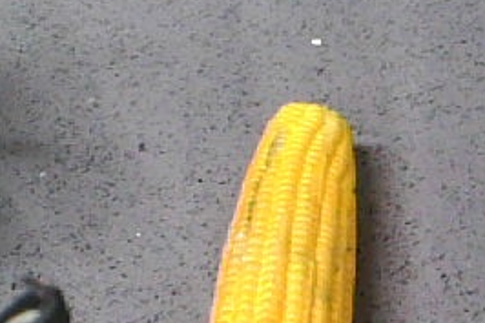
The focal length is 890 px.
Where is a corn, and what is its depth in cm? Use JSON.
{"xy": [283, 294], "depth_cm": 30.1}
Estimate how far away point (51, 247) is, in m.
0.39
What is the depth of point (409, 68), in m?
0.45
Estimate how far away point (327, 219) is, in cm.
33.2
